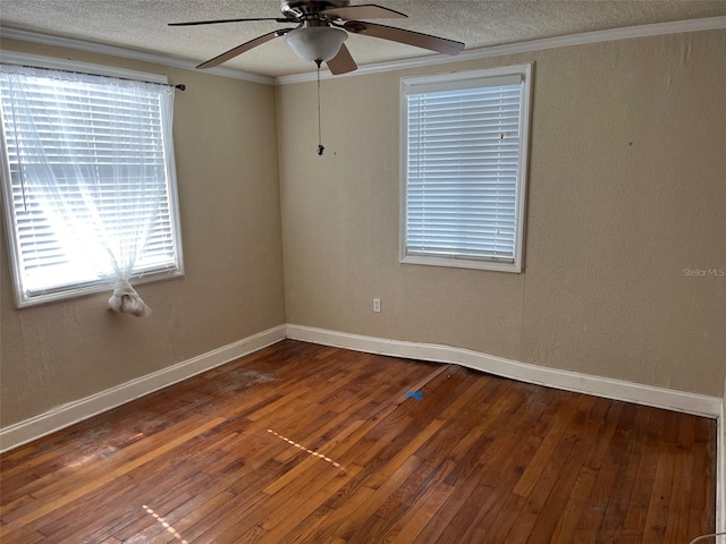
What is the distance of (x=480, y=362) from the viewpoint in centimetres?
398

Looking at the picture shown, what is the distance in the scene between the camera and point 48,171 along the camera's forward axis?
301 centimetres

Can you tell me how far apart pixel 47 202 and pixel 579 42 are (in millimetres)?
3357

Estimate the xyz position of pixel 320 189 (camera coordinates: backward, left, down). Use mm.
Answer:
(-4492, 366, -708)

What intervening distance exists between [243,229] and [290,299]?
853mm

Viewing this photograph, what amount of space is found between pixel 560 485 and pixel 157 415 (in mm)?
2462

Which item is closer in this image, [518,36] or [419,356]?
[518,36]

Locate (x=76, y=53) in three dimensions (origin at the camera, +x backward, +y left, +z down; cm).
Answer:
(-312, 171, -130)

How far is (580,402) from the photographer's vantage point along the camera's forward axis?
3.44m

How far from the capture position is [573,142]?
3.38m

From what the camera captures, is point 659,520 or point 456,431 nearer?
point 659,520

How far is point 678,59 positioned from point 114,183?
3516mm

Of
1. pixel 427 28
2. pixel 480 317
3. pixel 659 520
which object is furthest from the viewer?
pixel 480 317

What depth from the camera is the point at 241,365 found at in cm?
426

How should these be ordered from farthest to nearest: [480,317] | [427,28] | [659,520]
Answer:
1. [480,317]
2. [427,28]
3. [659,520]

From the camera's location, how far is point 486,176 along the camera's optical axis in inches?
148

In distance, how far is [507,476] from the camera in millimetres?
2648

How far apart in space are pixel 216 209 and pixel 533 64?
254 centimetres

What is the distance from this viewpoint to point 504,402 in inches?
136

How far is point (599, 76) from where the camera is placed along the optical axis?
3246 millimetres

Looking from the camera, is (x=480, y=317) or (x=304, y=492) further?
(x=480, y=317)

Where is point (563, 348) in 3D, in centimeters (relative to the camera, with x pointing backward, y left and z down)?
(-363, -139, 53)

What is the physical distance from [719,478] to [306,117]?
371cm
